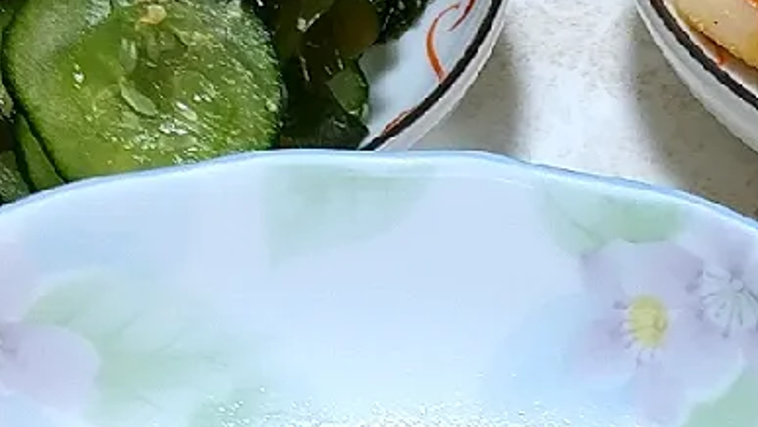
**From the camera, how far is the sliced cucumber located at <140, 73>, in metres?**
The sliced cucumber located at <140, 73> appears at a camera distance of 0.291 meters.

